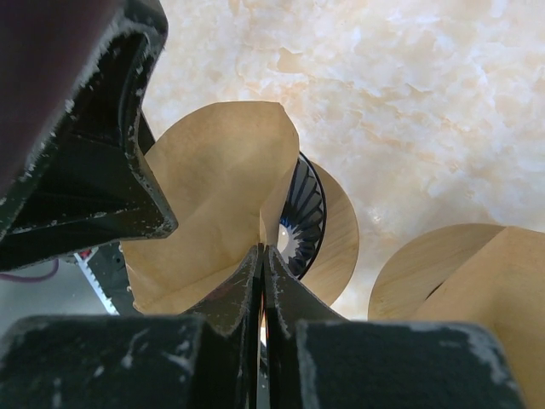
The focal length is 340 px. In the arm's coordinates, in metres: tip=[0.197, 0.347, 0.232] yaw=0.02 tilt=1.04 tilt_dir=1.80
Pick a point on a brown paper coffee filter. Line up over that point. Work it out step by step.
Brown paper coffee filter: at (222, 165)
Where the gripper would land: (300, 252)
Error right in the image ≈ -0.034 m
Error up in the image ≈ 0.049 m
Image right, in the arm's axes = (cos(yaw), sin(yaw)) = (cos(0.02), sin(0.02)) = (1.000, 0.020)
Image up, in the arm's axes = (-sin(yaw), cos(yaw)) = (-0.020, 1.000)
Move = error right * image right + error up * image up = -0.034 * (1.000, 0.020) + 0.049 * (-0.020, 1.000) = (-0.035, 0.048) m
Goal = tip + move = (0.197, 0.347) + (-0.035, 0.048) = (0.162, 0.395) m
Length of the move = sqrt((-0.035)^2 + 0.048^2) = 0.059 m
Already lined up (within 0.02 m)? 0.059 >= 0.02, so no
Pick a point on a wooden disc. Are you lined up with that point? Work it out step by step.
Wooden disc: at (428, 259)
Where the gripper would land: (300, 252)
Error right in the image ≈ 0.076 m
Error up in the image ≈ -0.005 m
Image right, in the arm's axes = (cos(yaw), sin(yaw)) = (cos(0.02), sin(0.02)) = (1.000, 0.020)
Image up, in the arm's axes = (-sin(yaw), cos(yaw)) = (-0.020, 1.000)
Move = error right * image right + error up * image up = 0.076 * (1.000, 0.020) + (-0.005) * (-0.020, 1.000) = (0.076, -0.003) m
Goal = tip + move = (0.197, 0.347) + (0.076, -0.003) = (0.273, 0.344) m
Length of the move = sqrt(0.076^2 + (-0.003)^2) = 0.076 m
Lined up (within 0.02 m)? 0.076 >= 0.02, so no
